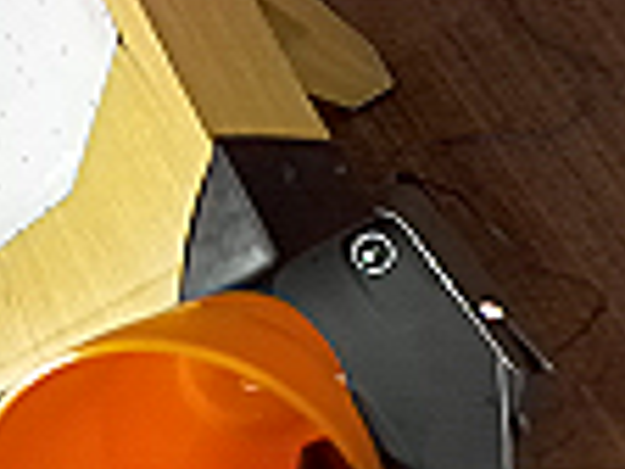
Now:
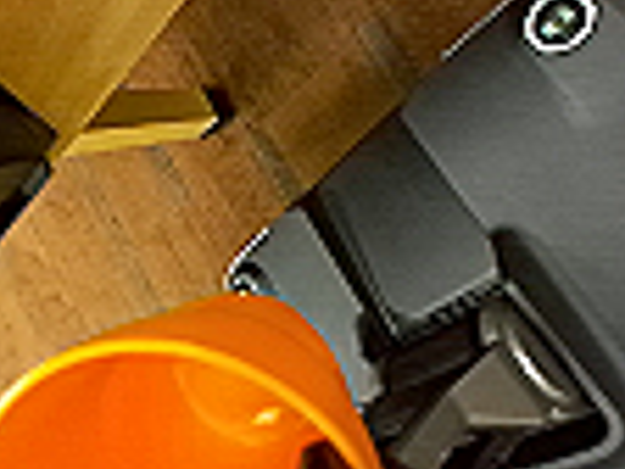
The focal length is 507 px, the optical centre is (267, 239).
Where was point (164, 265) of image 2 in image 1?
hidden
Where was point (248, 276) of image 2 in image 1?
hidden
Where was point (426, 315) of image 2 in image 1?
hidden
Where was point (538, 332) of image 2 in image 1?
out of view
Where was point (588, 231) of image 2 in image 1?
[399, 398]
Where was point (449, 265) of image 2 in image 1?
hidden
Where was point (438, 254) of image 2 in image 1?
hidden
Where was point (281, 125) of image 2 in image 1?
hidden
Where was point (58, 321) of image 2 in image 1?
out of view
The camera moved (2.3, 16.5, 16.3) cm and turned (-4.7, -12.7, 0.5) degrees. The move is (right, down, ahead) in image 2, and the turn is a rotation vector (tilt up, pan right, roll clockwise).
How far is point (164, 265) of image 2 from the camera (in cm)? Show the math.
In image 1: hidden, so can't triangulate
Depth by eye ≈ 138.6 cm
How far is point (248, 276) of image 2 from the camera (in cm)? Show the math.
In image 1: hidden, so can't triangulate
Depth by eye ≈ 79.2 cm
